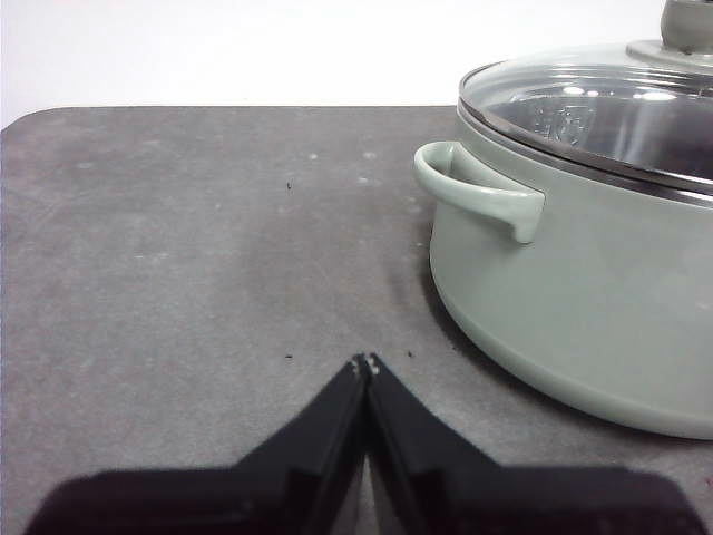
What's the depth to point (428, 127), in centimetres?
66.4 centimetres
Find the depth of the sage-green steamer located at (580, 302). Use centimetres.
22.2 centimetres
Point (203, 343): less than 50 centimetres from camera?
yes
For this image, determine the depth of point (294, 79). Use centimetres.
72.7 centimetres
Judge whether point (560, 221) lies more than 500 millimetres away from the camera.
no
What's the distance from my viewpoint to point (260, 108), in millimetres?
721 millimetres
